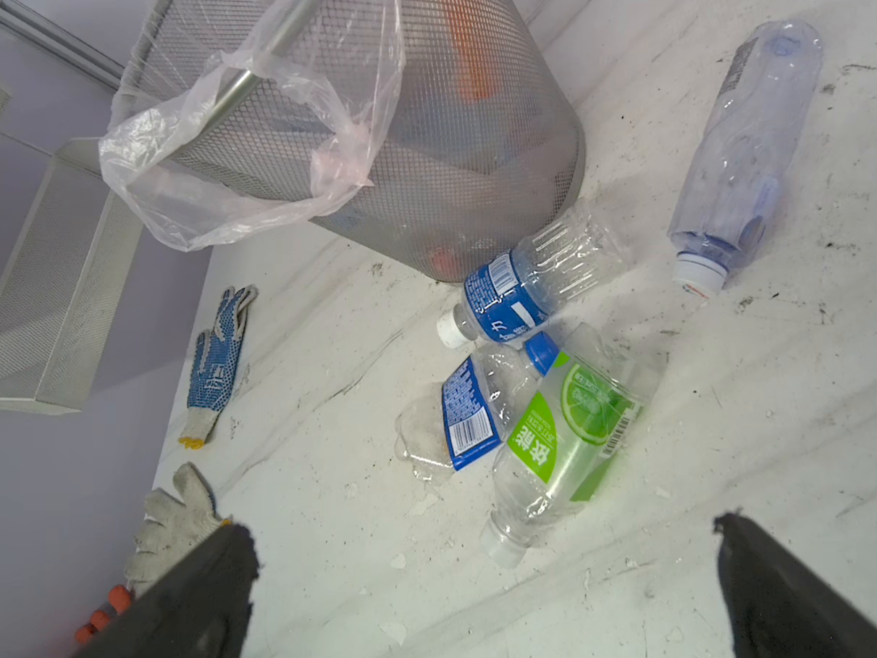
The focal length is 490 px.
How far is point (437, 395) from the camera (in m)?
0.45
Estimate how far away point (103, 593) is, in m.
0.65
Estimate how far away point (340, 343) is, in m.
0.56
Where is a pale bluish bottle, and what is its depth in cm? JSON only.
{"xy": [730, 193], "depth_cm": 31.9}
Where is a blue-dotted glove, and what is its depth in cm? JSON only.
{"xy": [219, 344], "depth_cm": 69.4}
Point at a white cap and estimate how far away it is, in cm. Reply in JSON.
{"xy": [701, 275], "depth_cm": 31.6}
